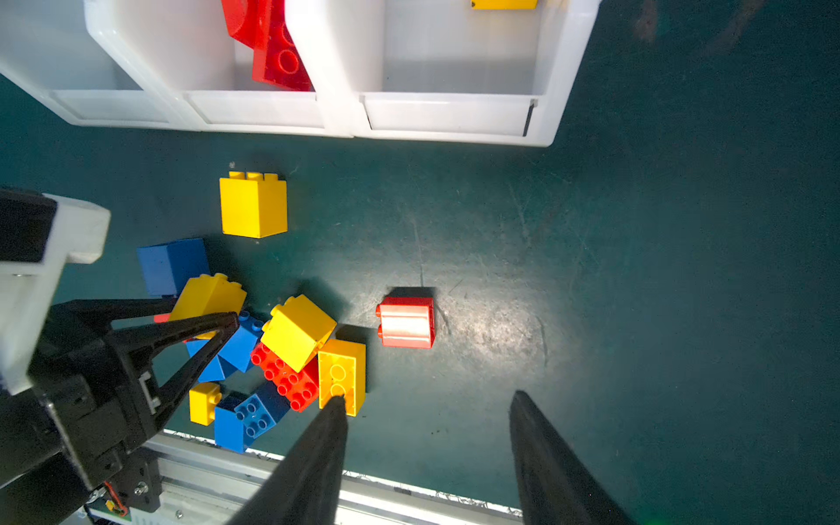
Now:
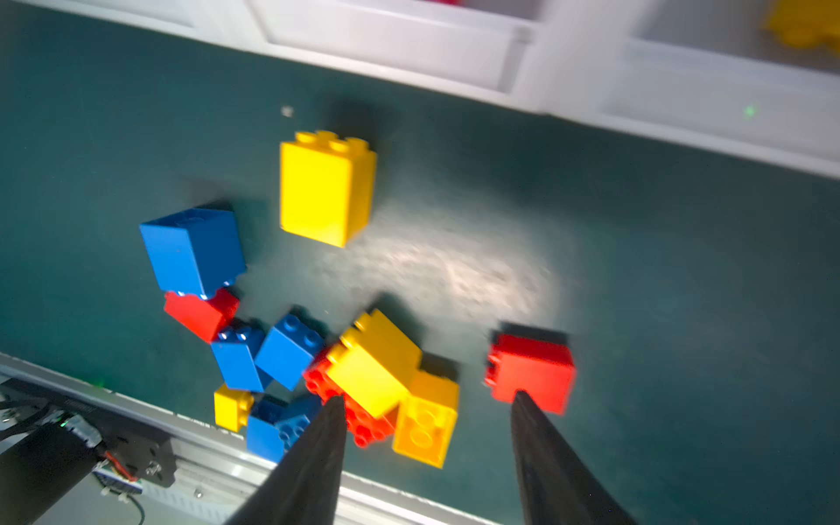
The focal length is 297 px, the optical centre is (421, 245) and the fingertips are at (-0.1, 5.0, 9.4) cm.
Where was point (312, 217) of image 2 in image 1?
[240, 221]
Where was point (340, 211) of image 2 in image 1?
[256, 214]
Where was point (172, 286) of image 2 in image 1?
[156, 291]
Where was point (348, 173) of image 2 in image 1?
[257, 189]
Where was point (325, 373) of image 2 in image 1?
[263, 344]
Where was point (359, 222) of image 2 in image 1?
[275, 224]
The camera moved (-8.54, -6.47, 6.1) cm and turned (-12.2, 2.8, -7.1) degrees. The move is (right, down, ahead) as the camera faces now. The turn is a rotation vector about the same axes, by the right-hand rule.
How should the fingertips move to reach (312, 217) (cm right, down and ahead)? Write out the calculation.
Match in image 1: (240, 221)
Lens distortion: small
Corrected for the turn = (240, 221) rotated by (12.2, -2.8, 7.1) degrees = (218, 128)
Shift in x = 218 - 312 = -94 px
Pixels from centre = 218 - 421 = -203 px
Depth = (focal length × move right - pixels from centre × move ahead) / shift = (297 × (-8.54) - (-203) × 6.1) / (-94) = (-2536.38 - (-1238.3)) / (-94) = -1298.08 / (-94) = 13.8 cm
Right of the camera = (x - centre x) × depth / focal length = (312 - 421) × 13.8 / 297 = -5.1 cm
Down from the camera = (y - centre y) × depth / focal length = (217 - 245) × 13.8 / 297 = -1.3 cm
Offset = (right, down, depth) - fingertips = (-5.1, -1.3, 13.8) - (-0.1, 5.0, 9.4) = (-5.0, -6.3, 4.4) cm
Between the fingers? no
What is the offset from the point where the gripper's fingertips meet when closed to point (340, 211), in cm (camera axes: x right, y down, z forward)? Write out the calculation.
Match in image 1: (256, 214)
Lens distortion: small
Corrected for the turn = (256, 214) rotated by (12.2, -2.8, 7.1) degrees = (236, 122)
Shift in x = 236 - 340 = -104 px
Pixels from centre = 236 - 421 = -185 px
Depth = (focal length × move right - pixels from centre × move ahead) / shift = (297 × (-8.54) - (-185) × 6.1) / (-104) = (-2536.38 - (-1128.5)) / (-104) = -1407.88 / (-104) = 13.5 cm
Right of the camera = (x - centre x) × depth / focal length = (340 - 421) × 13.5 / 297 = -3.7 cm
Down from the camera = (y - centre y) × depth / focal length = (211 - 245) × 13.5 / 297 = -1.5 cm
Offset = (right, down, depth) - fingertips = (-3.7, -1.5, 13.5) - (-0.1, 5.0, 9.4) = (-3.6, -6.5, 4.1) cm
Between the fingers? no
